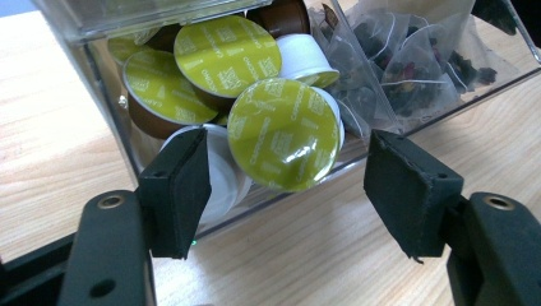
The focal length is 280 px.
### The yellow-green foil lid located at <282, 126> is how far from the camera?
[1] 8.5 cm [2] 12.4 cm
2

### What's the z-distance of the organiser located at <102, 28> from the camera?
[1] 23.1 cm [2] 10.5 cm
2

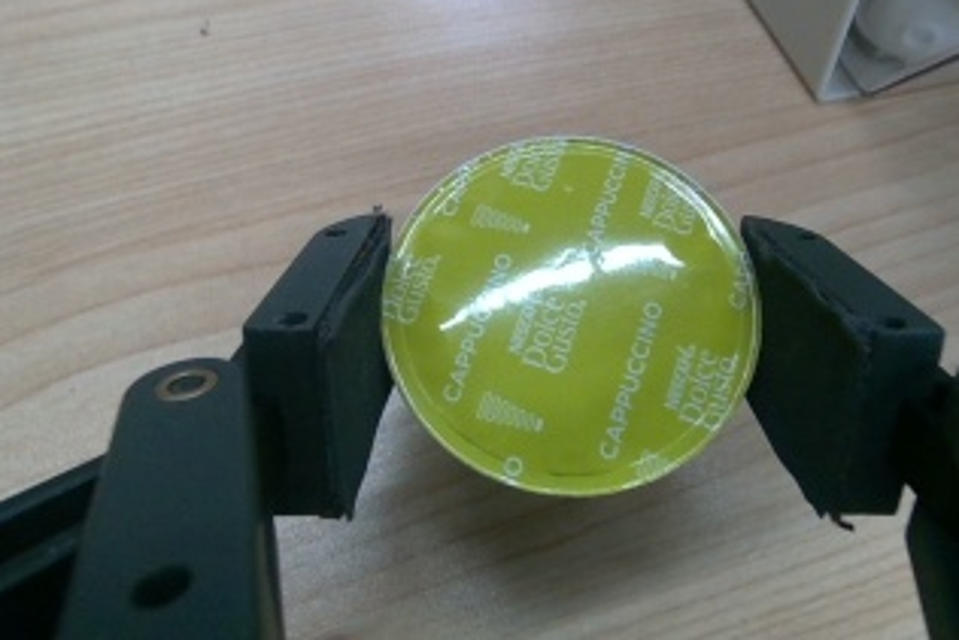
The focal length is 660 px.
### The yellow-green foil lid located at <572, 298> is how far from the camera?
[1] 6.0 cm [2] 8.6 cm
2

